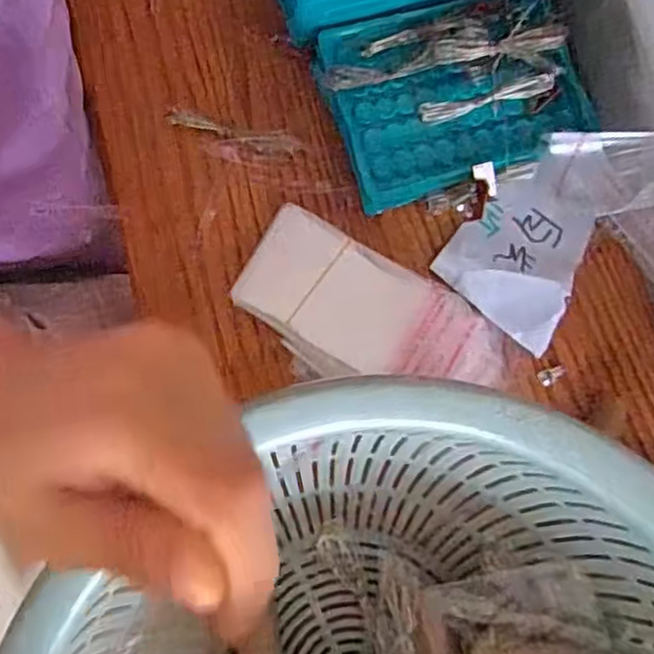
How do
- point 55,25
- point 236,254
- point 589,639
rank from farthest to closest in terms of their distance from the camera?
1. point 236,254
2. point 589,639
3. point 55,25

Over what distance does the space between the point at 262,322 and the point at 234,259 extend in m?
0.04

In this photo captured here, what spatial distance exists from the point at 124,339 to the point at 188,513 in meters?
0.05

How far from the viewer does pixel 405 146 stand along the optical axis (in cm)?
35.9

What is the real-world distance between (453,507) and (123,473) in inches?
8.82

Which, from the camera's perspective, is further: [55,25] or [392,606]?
[392,606]

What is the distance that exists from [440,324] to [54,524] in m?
0.24

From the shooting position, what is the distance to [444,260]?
379 millimetres

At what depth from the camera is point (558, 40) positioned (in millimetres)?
336

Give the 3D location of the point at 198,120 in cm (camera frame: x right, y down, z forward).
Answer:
(-7.0, -11.3, 35.5)

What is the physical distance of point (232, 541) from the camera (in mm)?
157

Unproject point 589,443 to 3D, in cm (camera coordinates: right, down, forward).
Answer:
(8.8, 3.7, 26.6)

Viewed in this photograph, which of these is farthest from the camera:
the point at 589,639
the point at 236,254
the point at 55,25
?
the point at 236,254

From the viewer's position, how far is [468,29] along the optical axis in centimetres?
35.3

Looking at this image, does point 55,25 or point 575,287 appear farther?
point 575,287

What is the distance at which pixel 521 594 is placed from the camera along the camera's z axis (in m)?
0.34

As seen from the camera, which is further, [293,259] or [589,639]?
[293,259]

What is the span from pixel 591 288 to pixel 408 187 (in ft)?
0.36

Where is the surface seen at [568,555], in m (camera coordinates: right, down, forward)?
(0.100, 0.093, 0.338)

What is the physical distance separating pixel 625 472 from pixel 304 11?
23.5 cm

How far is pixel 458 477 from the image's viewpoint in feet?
1.10

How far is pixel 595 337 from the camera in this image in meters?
0.39

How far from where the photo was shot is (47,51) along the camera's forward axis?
27.4cm
